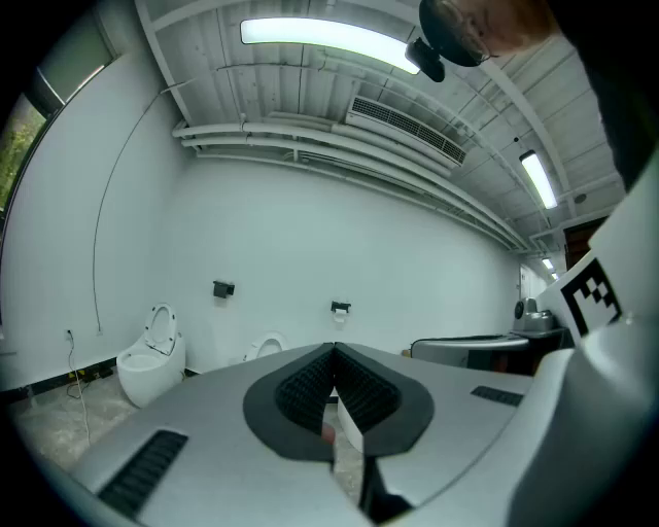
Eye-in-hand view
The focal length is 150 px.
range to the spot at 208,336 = 121.9 cm
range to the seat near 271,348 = 105.7 cm
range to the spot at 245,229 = 142.5 cm
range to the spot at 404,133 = 108.1 cm
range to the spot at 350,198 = 167.8 cm
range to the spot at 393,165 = 144.1 cm
